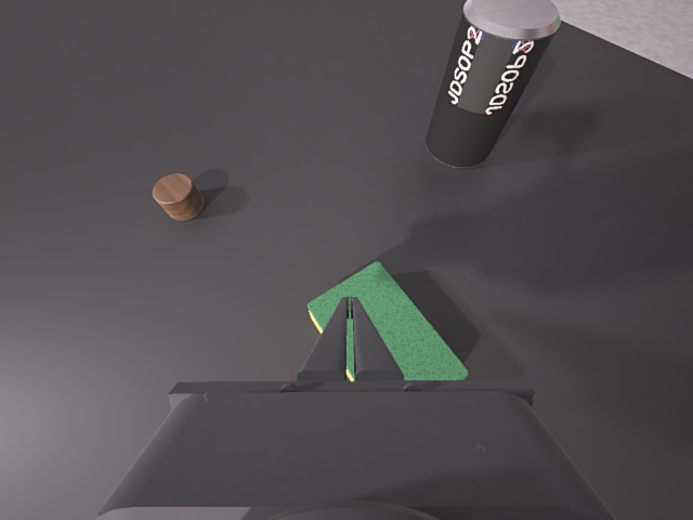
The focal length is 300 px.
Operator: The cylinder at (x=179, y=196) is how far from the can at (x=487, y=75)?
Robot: 25.9 centimeters
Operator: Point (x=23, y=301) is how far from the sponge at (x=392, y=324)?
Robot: 28.8 centimeters
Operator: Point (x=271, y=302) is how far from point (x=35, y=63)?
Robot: 46.6 centimeters
